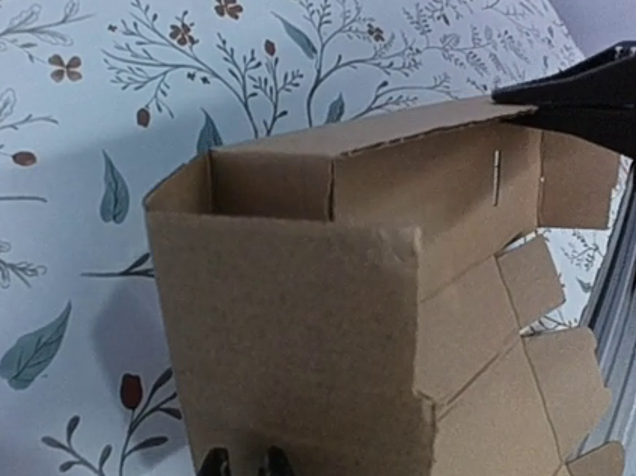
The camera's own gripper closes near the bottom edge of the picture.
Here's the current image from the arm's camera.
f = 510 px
**Question:** Which way is the cardboard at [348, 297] from the fingertips, left or right, and how far? I need it in meters.
**Answer:** right by 0.016 meters

**Question:** gripper cam: up or down to line up with the cardboard?
(A) up
(B) down
**Answer:** A

